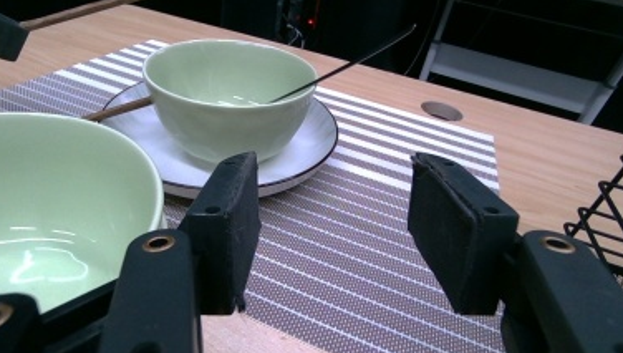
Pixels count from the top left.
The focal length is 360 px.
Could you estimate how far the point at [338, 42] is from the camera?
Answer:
187.7 centimetres
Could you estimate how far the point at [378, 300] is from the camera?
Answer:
20.6 centimetres
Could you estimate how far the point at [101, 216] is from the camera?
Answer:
16.3 centimetres
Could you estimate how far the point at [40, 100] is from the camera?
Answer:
32.1 centimetres
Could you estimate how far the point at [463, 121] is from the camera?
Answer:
41.3 centimetres
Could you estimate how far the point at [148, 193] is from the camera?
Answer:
13.5 centimetres
